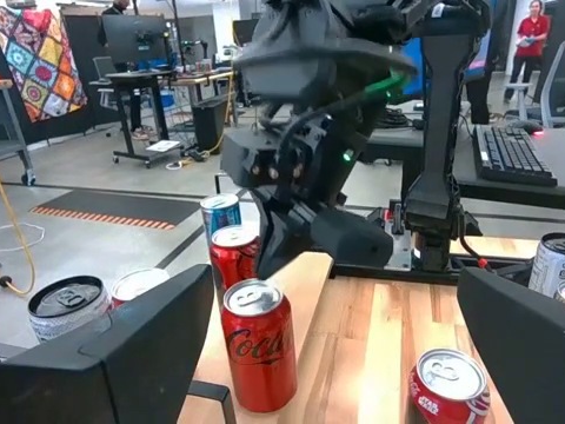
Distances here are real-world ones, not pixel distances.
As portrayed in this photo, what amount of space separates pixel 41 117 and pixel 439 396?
231.61 inches

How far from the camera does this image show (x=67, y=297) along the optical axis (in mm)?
315

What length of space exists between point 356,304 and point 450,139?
0.923ft

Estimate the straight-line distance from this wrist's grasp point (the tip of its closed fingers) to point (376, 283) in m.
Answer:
0.55

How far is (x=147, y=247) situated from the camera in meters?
2.61

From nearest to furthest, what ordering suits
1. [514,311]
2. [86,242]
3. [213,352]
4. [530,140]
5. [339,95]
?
1. [514,311]
2. [339,95]
3. [213,352]
4. [530,140]
5. [86,242]

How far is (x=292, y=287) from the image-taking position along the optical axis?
1.853 feet

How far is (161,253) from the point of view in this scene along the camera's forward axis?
2.50m

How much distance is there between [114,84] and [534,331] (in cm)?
460.7

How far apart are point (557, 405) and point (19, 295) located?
2660 mm

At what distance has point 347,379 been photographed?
456 mm

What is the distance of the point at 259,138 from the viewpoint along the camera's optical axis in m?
0.28

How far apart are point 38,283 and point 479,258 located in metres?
2.46

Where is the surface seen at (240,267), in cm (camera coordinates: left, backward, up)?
(4.8, -44.4, -6.5)

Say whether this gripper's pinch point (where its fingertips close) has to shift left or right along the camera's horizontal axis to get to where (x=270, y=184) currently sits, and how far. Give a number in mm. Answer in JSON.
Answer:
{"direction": "left", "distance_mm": 25}

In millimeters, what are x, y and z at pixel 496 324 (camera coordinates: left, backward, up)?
(-50, -86, -26)

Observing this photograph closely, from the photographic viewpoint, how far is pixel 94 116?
5627 millimetres

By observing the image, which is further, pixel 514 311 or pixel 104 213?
pixel 104 213

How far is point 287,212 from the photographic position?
31.8 cm

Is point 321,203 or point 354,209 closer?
point 321,203

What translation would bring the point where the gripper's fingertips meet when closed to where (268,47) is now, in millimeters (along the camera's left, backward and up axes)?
(24, -131, 123)

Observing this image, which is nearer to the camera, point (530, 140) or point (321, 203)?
point (321, 203)

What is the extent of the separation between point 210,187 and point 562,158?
9.726ft

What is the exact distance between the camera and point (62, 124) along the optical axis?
5290 mm

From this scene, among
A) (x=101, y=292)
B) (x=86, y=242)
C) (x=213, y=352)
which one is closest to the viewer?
(x=101, y=292)

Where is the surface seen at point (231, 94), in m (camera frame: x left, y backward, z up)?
(0.651, -4.952, 1.504)

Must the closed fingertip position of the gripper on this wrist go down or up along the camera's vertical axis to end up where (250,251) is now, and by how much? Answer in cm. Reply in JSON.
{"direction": "down", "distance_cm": 2.6}
